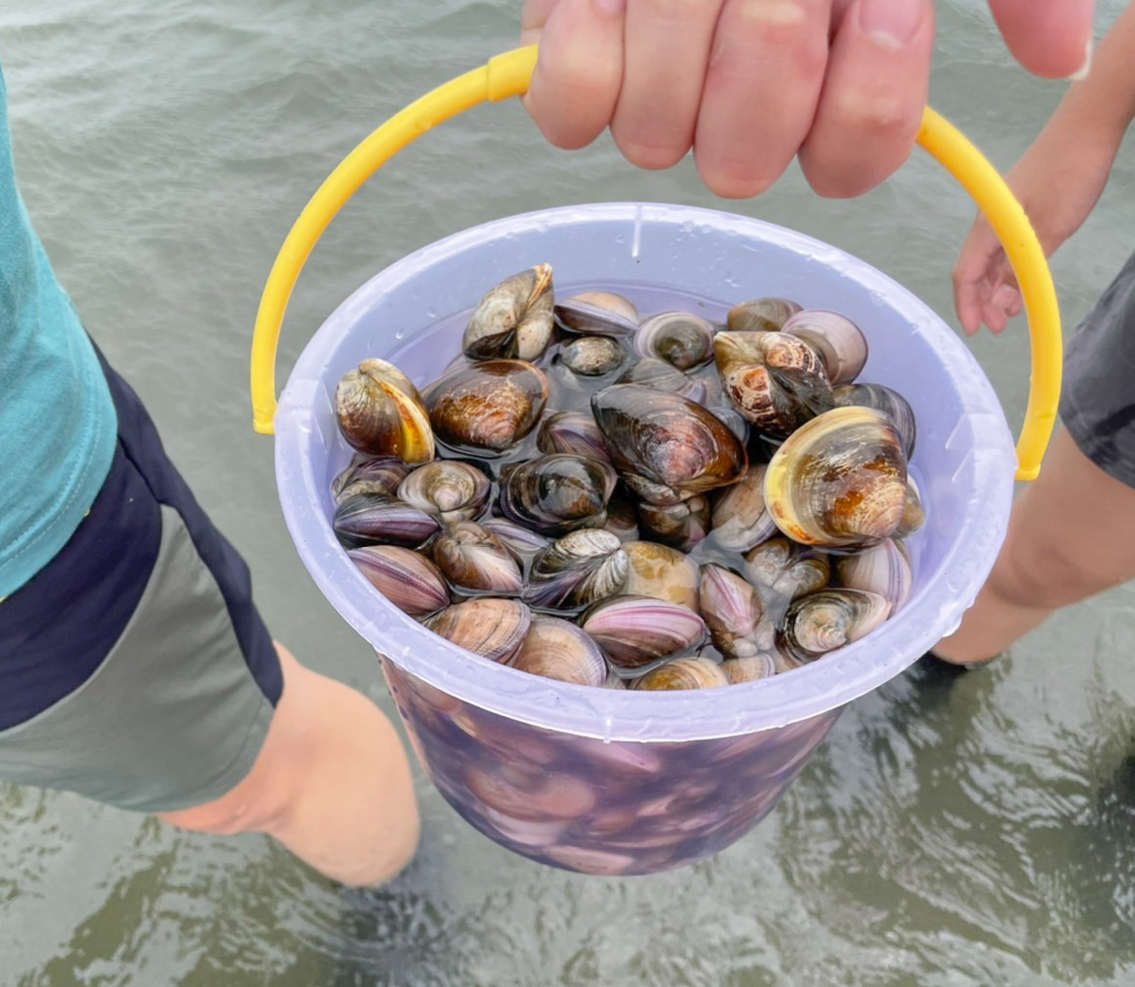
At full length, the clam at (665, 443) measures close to 0.036 meters.
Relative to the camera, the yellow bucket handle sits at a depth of 0.221 meters.
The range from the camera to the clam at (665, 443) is 0.282 meters.
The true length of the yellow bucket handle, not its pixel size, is 0.138 meters.
